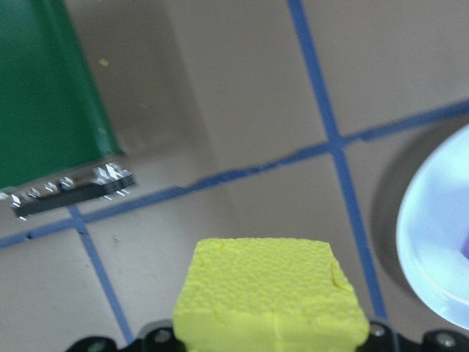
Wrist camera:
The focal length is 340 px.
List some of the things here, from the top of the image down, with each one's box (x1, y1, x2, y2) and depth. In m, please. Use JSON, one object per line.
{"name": "green tray", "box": [0, 0, 120, 189], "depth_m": 0.219}
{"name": "white bowl", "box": [396, 125, 469, 329], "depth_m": 0.265}

